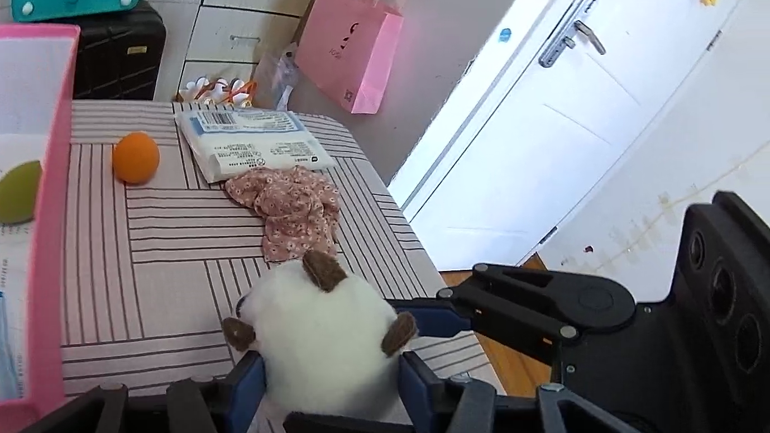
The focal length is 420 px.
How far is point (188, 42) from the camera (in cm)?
105.4
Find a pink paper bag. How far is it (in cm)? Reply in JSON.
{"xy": [351, 56], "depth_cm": 90.9}
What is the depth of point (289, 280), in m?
0.17
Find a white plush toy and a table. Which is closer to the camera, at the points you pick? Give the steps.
White plush toy: at (326, 343), depth ≈ 15.0 cm
Table: at (170, 276), depth ≈ 28.3 cm
Comparison: 15.0 < 28.3
Answer: white plush toy
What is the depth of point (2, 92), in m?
0.24
